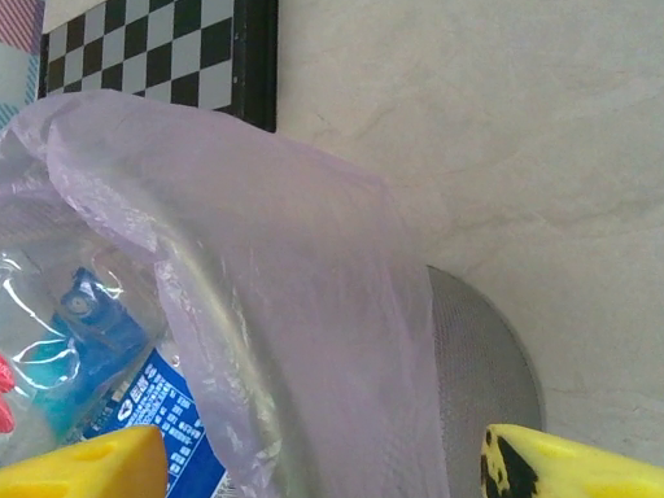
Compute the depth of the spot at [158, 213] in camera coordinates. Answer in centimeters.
10.0 centimeters
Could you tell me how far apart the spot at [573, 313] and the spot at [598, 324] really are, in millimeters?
15 millimeters
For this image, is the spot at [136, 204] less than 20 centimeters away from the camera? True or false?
true
